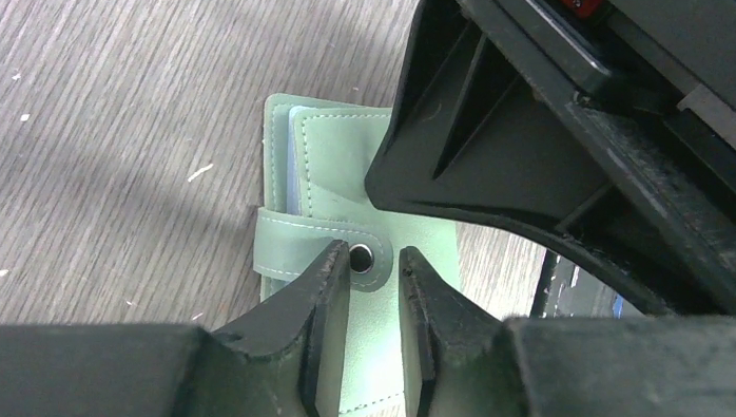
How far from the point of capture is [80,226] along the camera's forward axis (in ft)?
0.460

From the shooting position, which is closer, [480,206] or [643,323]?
[643,323]

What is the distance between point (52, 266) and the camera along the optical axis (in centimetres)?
13.7

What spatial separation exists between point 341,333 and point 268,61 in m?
0.102

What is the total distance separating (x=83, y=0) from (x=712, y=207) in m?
0.171

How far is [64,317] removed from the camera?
0.138m

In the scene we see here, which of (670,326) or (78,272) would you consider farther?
(78,272)

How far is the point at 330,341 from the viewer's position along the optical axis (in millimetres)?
98

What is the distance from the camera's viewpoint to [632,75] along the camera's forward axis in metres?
0.079

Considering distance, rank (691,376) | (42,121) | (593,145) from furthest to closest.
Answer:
1. (42,121)
2. (593,145)
3. (691,376)

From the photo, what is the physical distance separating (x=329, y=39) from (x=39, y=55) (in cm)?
9.6

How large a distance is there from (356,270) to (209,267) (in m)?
0.051

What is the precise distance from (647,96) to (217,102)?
0.131 m

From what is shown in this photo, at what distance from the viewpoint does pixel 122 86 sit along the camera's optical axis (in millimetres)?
145

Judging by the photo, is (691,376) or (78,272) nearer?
(691,376)

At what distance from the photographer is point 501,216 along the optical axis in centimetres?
10.3

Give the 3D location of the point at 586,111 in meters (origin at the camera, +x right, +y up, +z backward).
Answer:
(0.037, 0.017, -0.076)

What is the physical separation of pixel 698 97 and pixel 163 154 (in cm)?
14.6

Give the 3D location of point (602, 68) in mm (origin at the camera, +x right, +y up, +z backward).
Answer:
(39, 23, -74)

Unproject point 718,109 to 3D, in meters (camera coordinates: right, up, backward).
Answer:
(0.062, 0.018, -0.078)

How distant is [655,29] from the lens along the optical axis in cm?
7.1

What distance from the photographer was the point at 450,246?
189 millimetres

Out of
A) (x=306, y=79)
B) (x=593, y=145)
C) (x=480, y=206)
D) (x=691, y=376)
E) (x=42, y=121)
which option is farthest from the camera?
(x=306, y=79)
